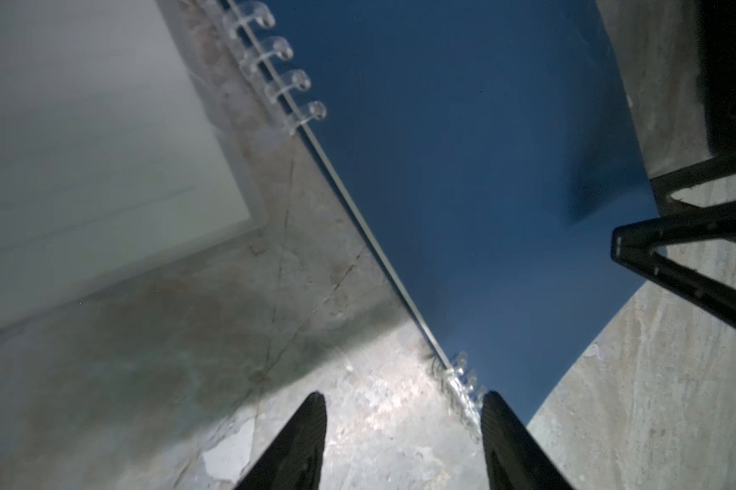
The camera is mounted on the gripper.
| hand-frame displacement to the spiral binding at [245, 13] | left by 5.1 cm, then up by 10.8 cm, then forward by 5.2 cm |
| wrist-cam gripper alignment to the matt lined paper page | left by 8.5 cm, then up by 6.4 cm |
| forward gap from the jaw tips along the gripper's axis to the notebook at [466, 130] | 6.9 cm |
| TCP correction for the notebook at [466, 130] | right by 2.7 cm, then up by 7.2 cm |
